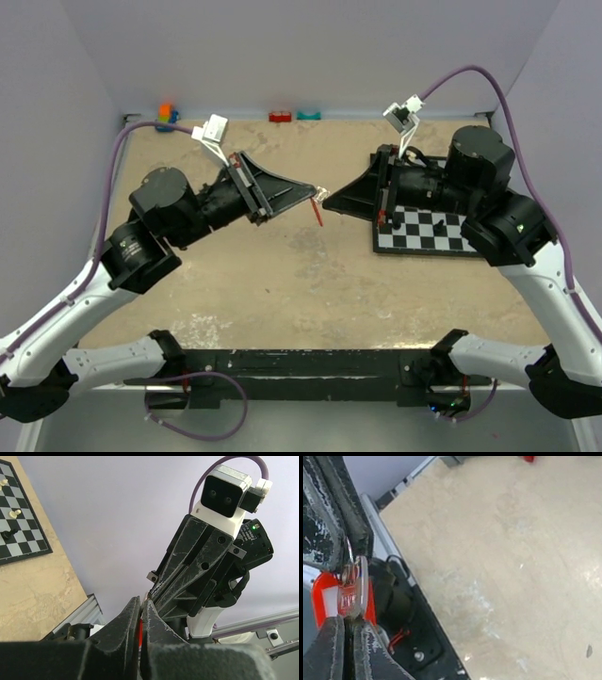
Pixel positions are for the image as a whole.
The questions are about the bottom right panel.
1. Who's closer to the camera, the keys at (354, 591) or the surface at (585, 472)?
keys at (354, 591)
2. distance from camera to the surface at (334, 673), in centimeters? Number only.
9.1
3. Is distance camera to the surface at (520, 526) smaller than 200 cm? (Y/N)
Y
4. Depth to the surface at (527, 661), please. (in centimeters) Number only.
58.8
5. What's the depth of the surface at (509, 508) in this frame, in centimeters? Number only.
69.7
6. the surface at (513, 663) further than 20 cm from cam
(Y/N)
Y
